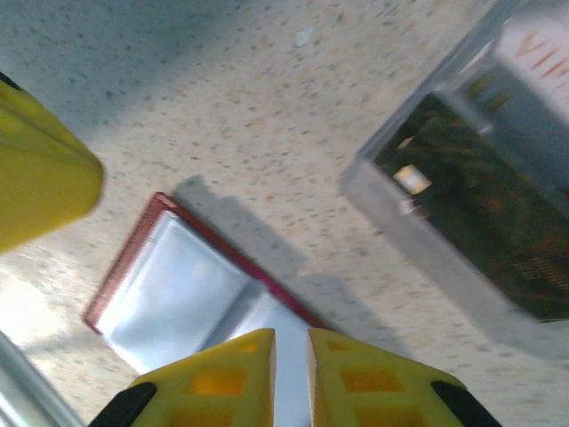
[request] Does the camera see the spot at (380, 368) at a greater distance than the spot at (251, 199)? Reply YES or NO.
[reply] NO
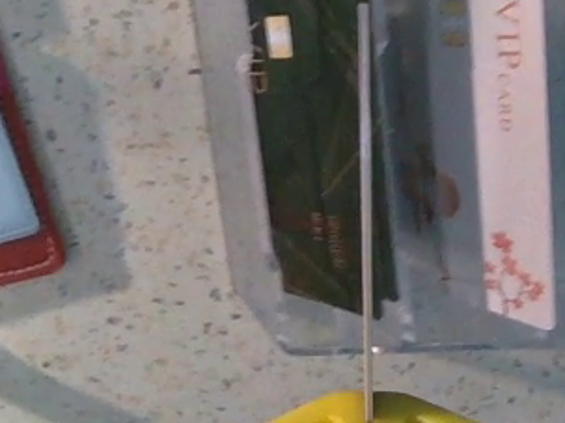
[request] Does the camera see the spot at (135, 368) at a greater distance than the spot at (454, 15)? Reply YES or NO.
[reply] YES
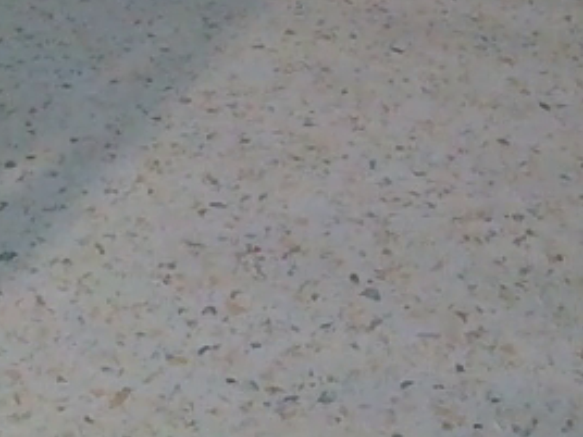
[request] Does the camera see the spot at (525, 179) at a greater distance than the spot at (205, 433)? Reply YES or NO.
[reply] YES
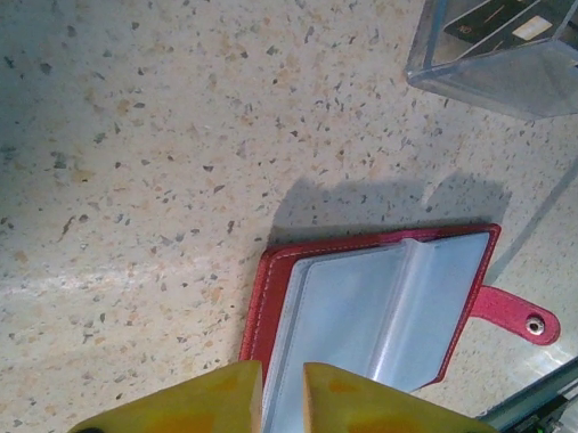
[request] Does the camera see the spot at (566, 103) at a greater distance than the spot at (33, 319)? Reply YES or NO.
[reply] YES
